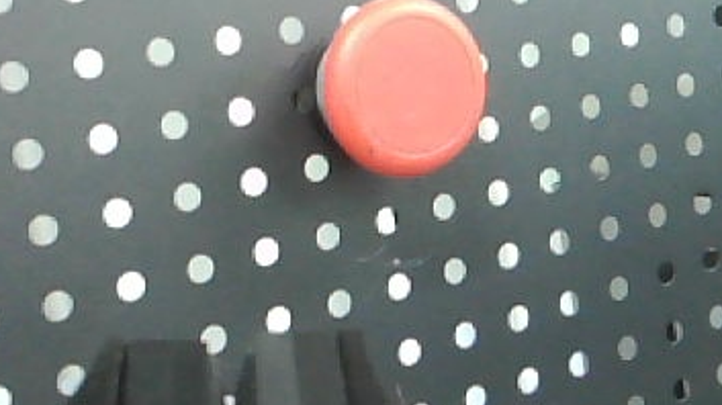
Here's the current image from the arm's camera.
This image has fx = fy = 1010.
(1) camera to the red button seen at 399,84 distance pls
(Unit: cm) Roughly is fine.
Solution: Around 21 centimeters
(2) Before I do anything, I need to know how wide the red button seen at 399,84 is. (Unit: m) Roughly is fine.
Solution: Around 0.04 meters
